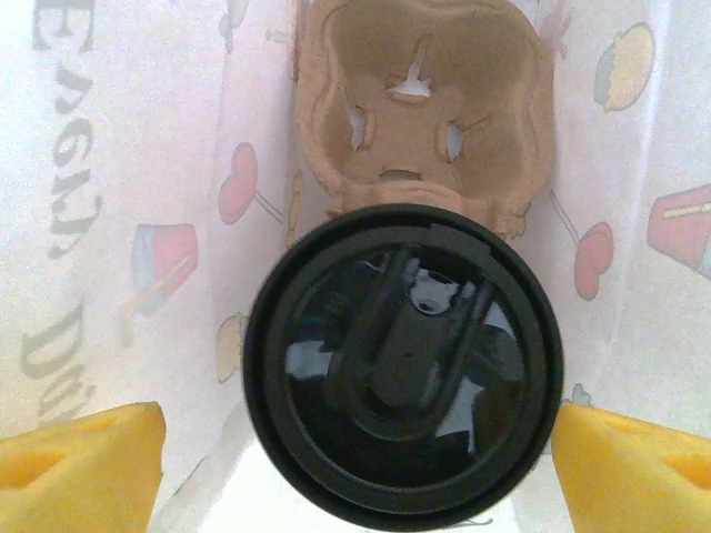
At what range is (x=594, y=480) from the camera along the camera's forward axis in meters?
0.08

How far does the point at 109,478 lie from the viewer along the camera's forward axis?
0.239 ft

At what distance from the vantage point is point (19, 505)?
0.06 meters

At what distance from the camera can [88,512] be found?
6.8 cm

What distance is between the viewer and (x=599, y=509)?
77mm

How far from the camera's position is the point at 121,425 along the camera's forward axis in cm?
7.8

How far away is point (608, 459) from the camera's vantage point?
74 mm

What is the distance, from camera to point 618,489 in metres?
0.07
